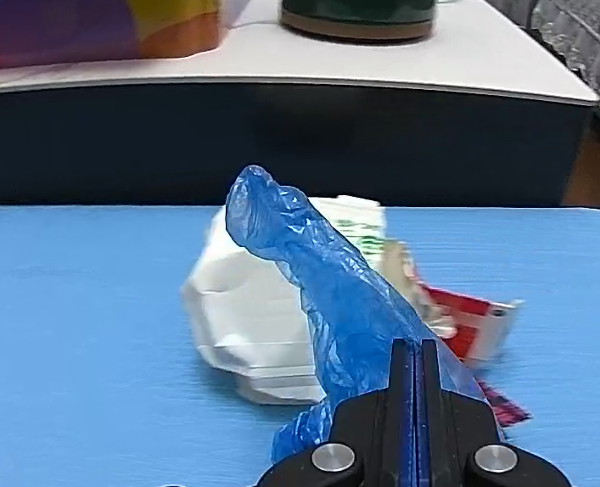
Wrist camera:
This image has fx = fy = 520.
Measured from the camera, pixel <101, 36> is 35.4 centimeters away.
Of pixel <438, 372> and pixel <165, 20>, the camera is closer to pixel <438, 372>.
Seen from the camera, pixel <350, 77> lies at a depth of 33.9 centimeters.
The segment joining pixel <36, 191> and pixel <438, 372> has a length of 38.8 centimeters.
Pixel <79, 330> has a depth from the camera of 29.6 centimeters.
The distance between the camera and pixel <408, 204> comes out to 39.3 centimeters.
Pixel <350, 77> lies at a distance from pixel <79, 330> of about 23.8 centimeters.
The distance from the camera to pixel <36, 191> is 39.4 centimeters.
